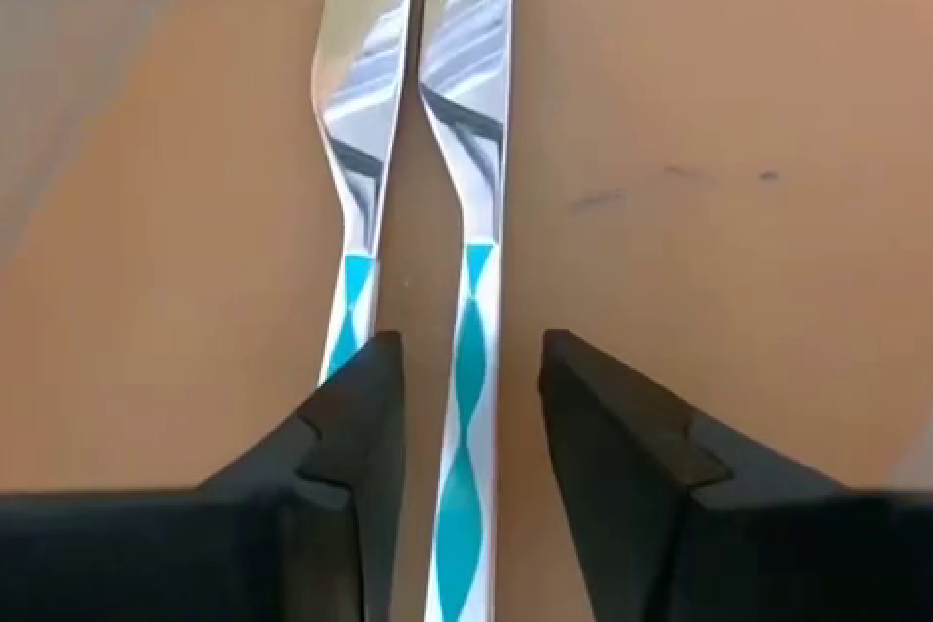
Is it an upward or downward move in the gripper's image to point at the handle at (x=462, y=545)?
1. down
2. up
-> 1
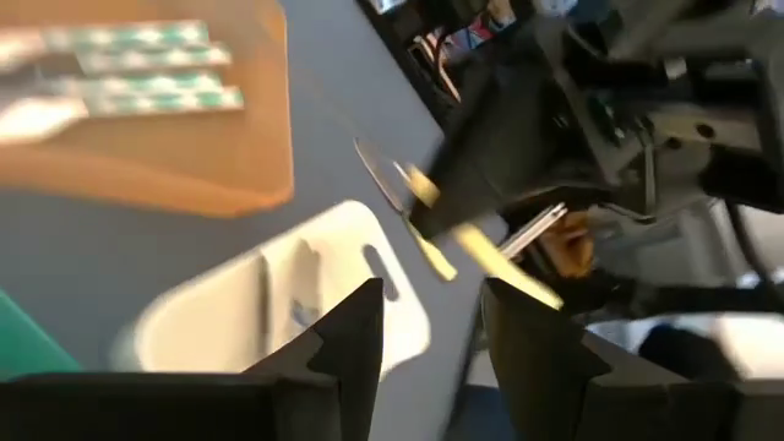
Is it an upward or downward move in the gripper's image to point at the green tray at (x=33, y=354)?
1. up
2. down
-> 2
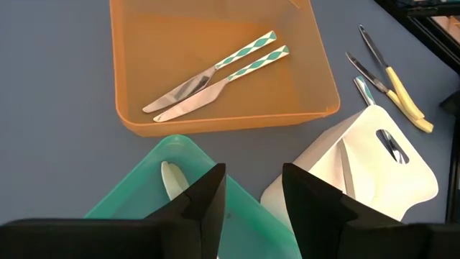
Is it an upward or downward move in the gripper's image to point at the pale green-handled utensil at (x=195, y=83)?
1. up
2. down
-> 1
